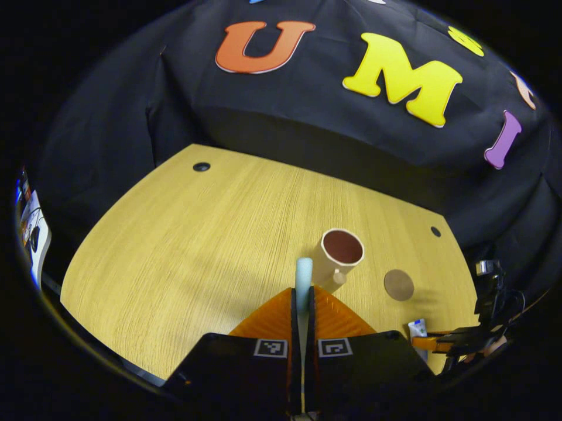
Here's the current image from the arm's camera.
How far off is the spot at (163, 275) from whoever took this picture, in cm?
30.5 cm
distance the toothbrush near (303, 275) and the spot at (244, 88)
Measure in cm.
61.0 cm
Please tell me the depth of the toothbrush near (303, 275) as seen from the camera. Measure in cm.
13.5 cm
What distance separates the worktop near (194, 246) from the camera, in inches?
14.9 in
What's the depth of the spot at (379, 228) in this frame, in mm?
521 mm
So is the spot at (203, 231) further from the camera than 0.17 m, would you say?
Yes
